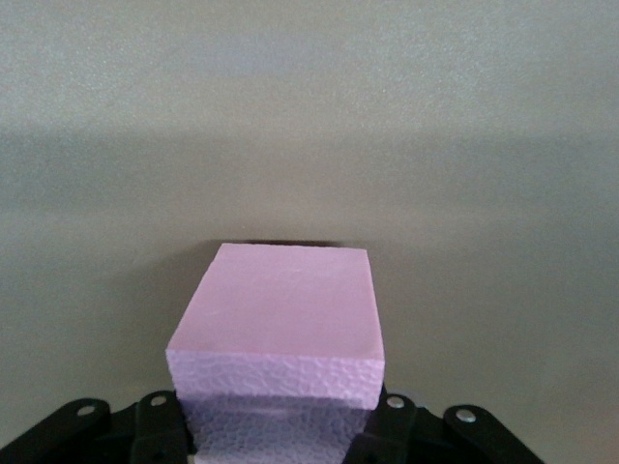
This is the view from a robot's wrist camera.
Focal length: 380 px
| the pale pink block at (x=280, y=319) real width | 6 cm. |
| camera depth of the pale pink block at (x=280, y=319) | 11 cm. |
